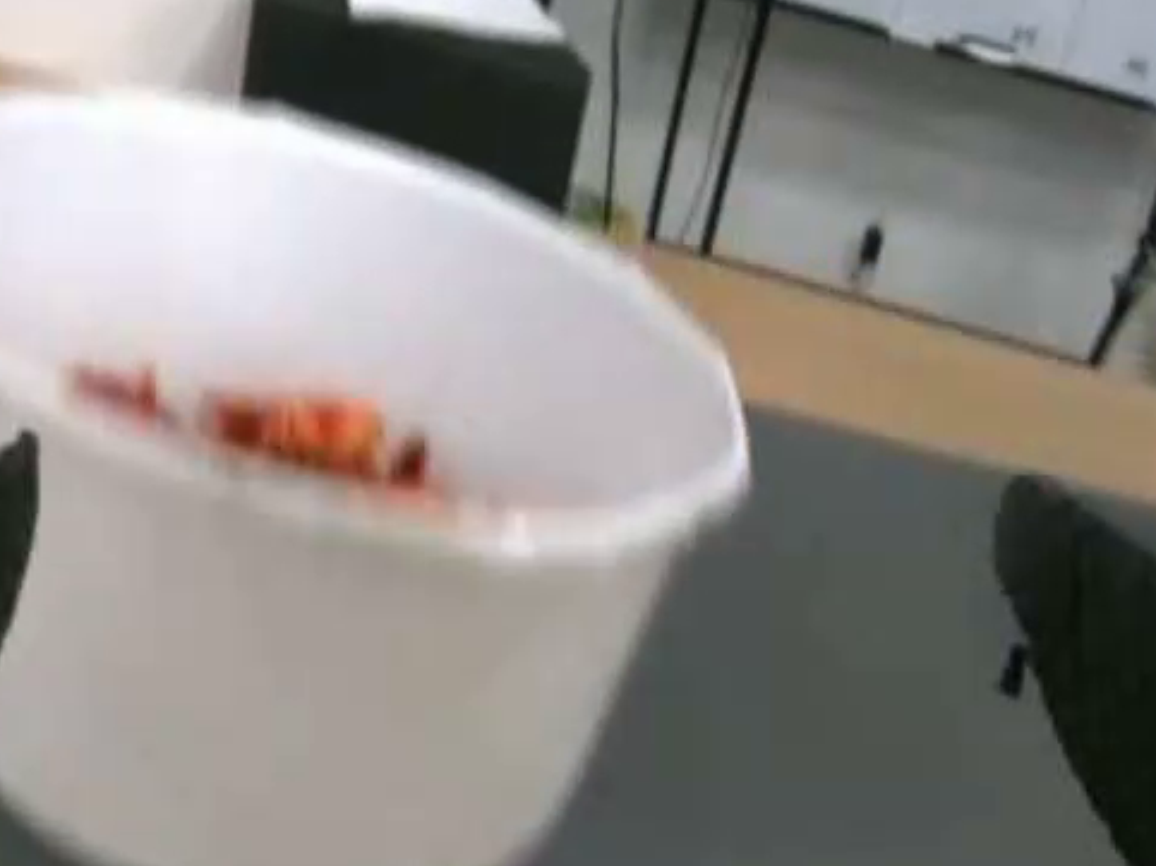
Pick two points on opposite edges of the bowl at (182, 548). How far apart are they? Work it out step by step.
True size ≈ 21.7 cm
Opposite edges: (39, 836), (384, 147)
Size in the image = sqrt((384 - 39)^2 + (836 - 147)^2) = 771 px
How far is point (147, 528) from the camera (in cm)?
21.6
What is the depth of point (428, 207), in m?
0.40
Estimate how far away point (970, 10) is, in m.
2.64
